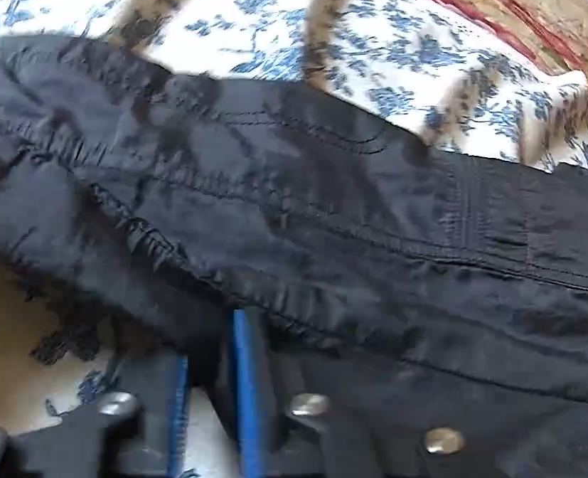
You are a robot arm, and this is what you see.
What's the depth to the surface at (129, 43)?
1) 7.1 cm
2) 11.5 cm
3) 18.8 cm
3)
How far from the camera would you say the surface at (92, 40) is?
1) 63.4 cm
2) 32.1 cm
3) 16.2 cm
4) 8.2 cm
3)
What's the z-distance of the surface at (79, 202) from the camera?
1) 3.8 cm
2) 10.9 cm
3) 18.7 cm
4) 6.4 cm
2)
